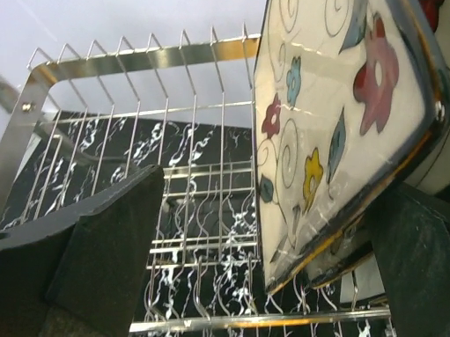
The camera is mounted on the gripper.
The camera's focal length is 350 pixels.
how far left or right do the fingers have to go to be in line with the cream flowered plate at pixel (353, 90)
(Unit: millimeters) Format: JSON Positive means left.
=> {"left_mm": -36}
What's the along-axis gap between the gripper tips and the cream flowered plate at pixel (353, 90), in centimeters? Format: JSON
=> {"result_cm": 1.5}
